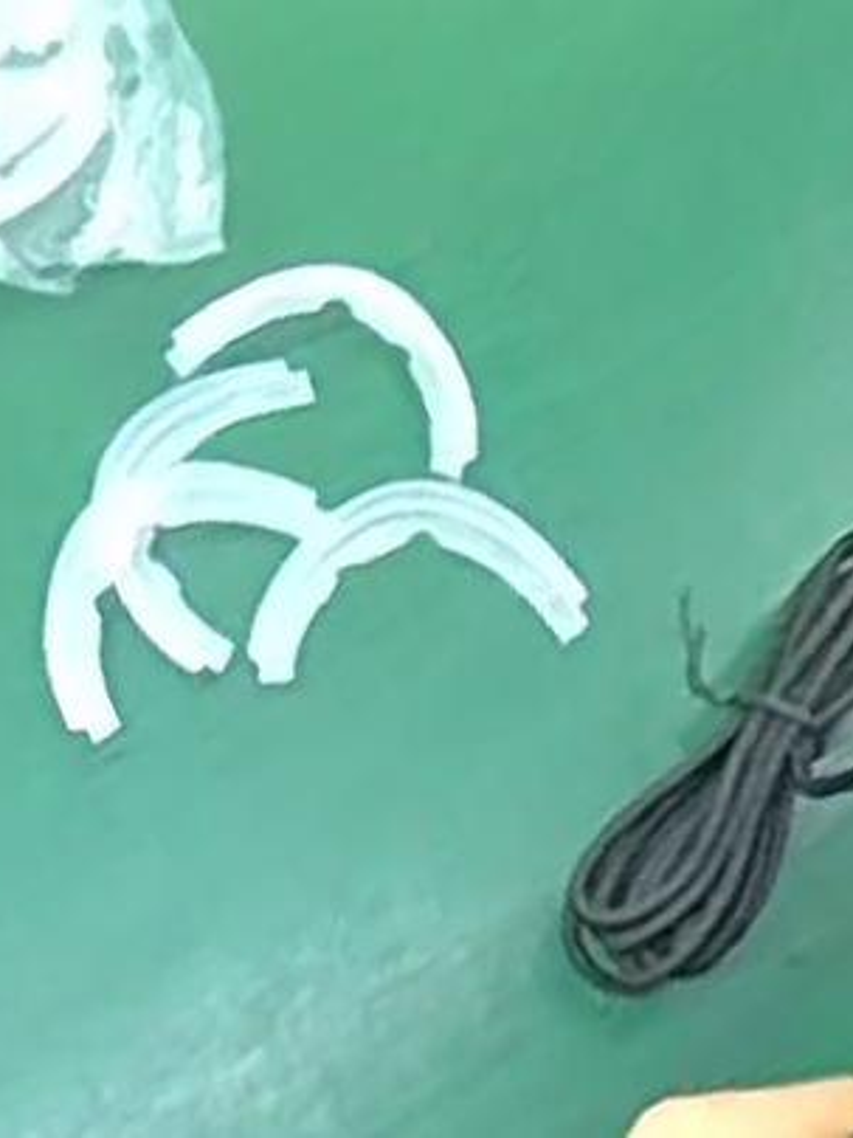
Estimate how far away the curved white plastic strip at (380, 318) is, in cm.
41.5
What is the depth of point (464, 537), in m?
0.401
